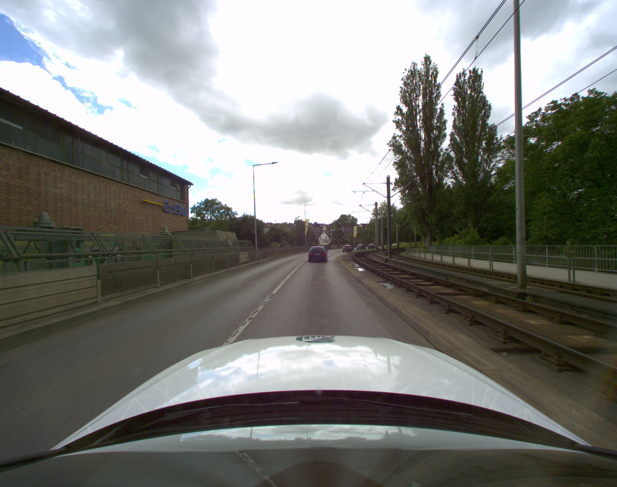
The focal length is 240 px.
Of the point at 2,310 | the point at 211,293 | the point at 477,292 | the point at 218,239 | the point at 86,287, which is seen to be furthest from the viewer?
the point at 218,239

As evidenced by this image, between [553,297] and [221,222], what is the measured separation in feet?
159

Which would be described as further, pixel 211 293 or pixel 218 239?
pixel 218 239

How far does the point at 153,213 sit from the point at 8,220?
34.1 feet

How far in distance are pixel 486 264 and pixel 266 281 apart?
14.8m

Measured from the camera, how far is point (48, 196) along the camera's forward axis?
44.0ft

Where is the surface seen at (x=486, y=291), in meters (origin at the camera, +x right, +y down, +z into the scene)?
(4.55, 1.21, 6.04)

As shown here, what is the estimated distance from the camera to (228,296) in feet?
24.1

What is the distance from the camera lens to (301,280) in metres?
10.5

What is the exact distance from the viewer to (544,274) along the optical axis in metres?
10.5

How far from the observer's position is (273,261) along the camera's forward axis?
2430cm

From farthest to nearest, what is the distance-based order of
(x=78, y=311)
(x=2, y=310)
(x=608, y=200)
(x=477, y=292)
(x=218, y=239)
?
(x=608, y=200) → (x=218, y=239) → (x=477, y=292) → (x=78, y=311) → (x=2, y=310)

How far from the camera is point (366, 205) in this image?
32.3m

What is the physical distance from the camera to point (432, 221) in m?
37.1

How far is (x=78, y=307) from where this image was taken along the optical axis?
5.36m

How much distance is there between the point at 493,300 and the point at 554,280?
6.56m

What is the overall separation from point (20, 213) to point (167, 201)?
39.7 feet

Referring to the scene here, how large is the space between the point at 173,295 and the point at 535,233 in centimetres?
3629

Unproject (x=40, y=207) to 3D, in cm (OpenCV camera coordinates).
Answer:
(-1421, -186, 1296)

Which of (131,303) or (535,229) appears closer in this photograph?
(131,303)

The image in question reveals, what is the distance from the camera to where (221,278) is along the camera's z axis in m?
11.4

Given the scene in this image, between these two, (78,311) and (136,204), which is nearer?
(78,311)

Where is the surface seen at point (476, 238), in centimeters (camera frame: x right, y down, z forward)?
(1795, -50, 2542)
